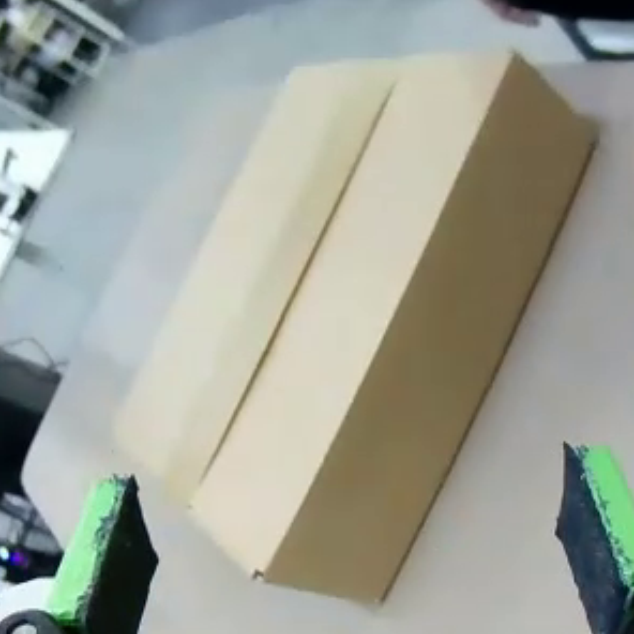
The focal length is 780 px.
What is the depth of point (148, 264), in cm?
94.7
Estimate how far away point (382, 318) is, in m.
0.432
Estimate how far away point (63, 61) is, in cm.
441.1
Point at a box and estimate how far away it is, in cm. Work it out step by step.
Pixel: (311, 384)
Edges: (229, 551), (474, 56)
Size in pixels = √((474 - 229)² + (551 - 56)²) = 552 px
Physical size ≈ 33.5 cm
Distance from the camera = focal length · physical size / size in pixels = 780 · 33.5 / 552 = 47.3 cm
